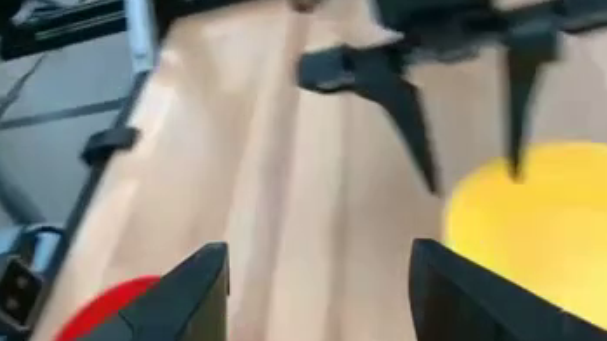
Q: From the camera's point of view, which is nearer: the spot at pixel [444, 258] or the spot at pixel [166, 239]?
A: spot at pixel [444, 258]
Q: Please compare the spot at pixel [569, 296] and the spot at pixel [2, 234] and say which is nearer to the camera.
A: spot at pixel [569, 296]
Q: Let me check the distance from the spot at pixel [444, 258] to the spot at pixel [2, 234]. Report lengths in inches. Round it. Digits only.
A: 34
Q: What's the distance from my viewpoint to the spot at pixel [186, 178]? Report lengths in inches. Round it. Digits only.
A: 19
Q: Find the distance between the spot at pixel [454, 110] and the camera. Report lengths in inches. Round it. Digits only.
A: 18
